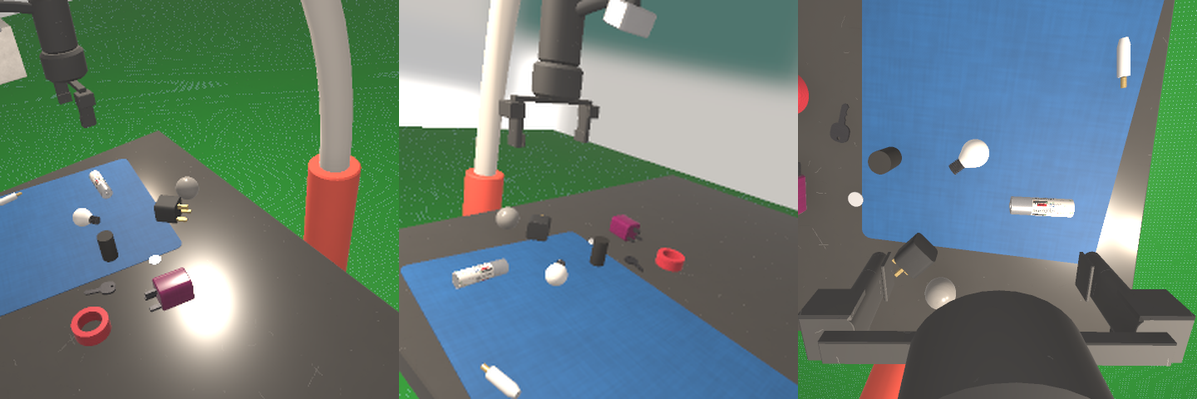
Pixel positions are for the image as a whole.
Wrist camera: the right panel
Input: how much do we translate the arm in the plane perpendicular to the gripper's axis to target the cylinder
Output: Left: 3.7 inches / up: 1.2 inches
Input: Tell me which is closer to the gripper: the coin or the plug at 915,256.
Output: The plug
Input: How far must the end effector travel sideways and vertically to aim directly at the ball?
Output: Left: 1.6 inches / down: 5.1 inches
